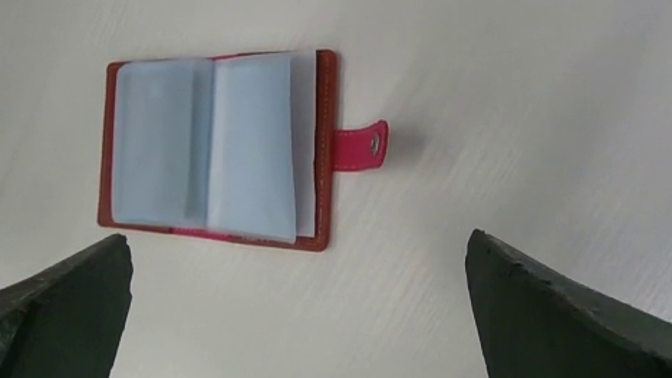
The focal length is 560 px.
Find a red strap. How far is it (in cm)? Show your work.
Pixel: (361, 150)
Opposite edges: (361, 130), (361, 170)
Apparent span = 170 - 130 = 40 px
Real span: about 2.0 cm
Distance from the camera = focal length * real span / apparent span = 560 * 2.0 / 40 = 28.0 cm
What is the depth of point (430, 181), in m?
0.270
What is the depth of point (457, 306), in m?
0.262
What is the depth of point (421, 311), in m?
0.270
